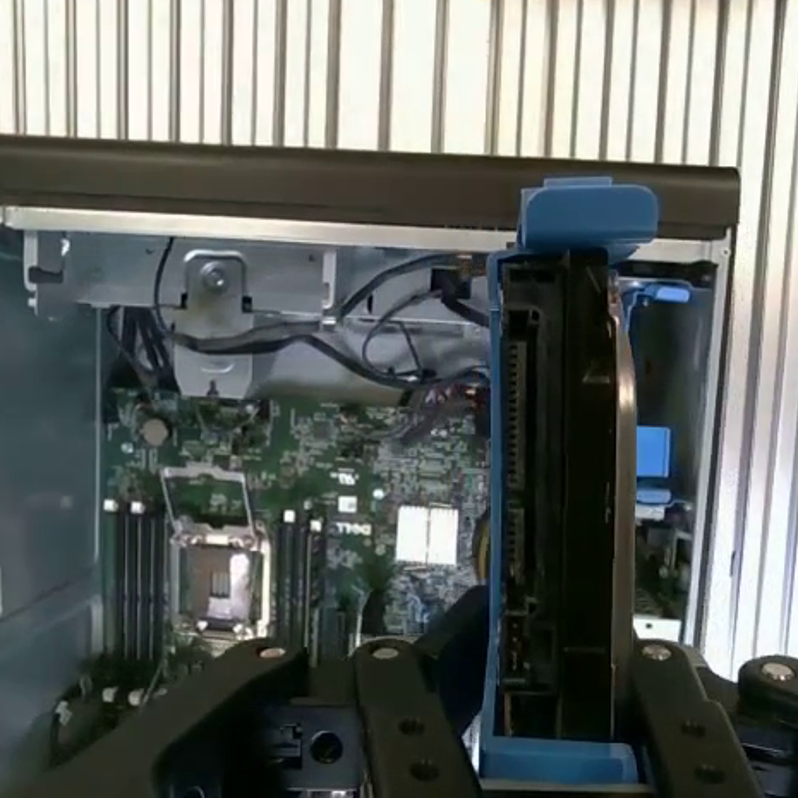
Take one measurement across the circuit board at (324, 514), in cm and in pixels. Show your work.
True span: about 27.9 cm
Edge pixels: (105, 495), (474, 527)
Span in the image = sqrt((474 - 105)^2 + (527 - 495)^2) = 370 px
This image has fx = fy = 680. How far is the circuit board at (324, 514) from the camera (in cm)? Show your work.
Depth = focal length * true span / span in the image = 680 * 27.9 / 370 = 51.3 cm
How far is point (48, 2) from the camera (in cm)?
50.0
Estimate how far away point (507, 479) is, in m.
0.119
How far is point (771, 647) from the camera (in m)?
0.508
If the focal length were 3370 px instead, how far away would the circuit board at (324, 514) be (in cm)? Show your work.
Depth = focal length * true span / span in the image = 3370 * 27.9 / 370 = 254.1 cm
